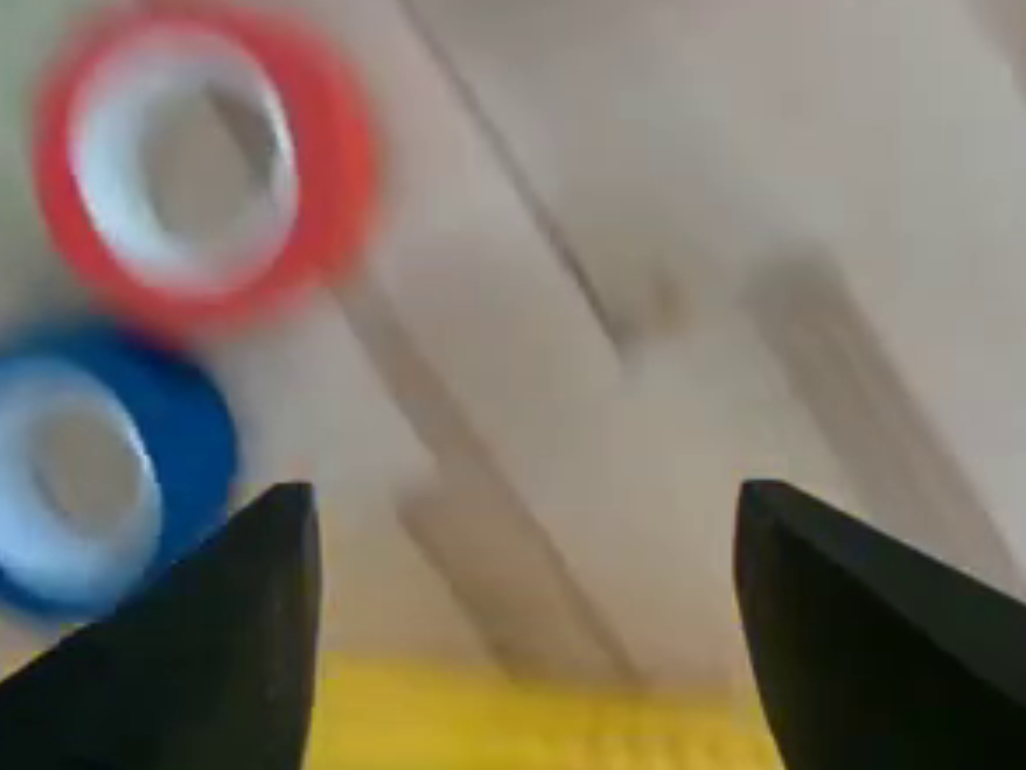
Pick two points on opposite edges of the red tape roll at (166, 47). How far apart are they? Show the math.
True size ~ 6.2 cm
Edge pixels: (145, 1), (261, 313)
Size in the image = sqrt((261 - 145)**2 + (313 - 1)**2) = 333 px
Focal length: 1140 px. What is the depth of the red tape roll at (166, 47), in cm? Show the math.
Distance = focal length * true size / size in the image = 1140 * 6.2 / 333 = 21.2 cm
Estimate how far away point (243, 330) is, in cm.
23.8
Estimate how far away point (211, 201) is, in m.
0.24
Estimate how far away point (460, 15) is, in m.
0.22
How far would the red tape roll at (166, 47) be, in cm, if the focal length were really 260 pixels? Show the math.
Distance = focal length * true size / size in the image = 260 * 6.2 / 333 = 4.8 cm
